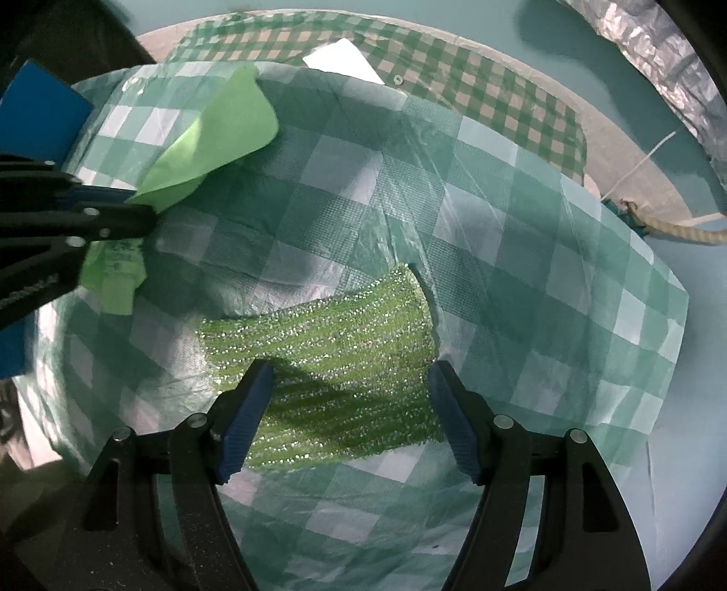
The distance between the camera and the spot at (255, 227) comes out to 12.3 cm.
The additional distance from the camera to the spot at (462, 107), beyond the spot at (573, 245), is 33.2 cm.
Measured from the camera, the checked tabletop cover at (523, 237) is 11.9 cm away.
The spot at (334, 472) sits 11.9 cm from the camera.
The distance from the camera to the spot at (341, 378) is 11.9 cm.
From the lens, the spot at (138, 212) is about 11.3 cm away.
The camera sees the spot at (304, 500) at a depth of 11.9 cm.
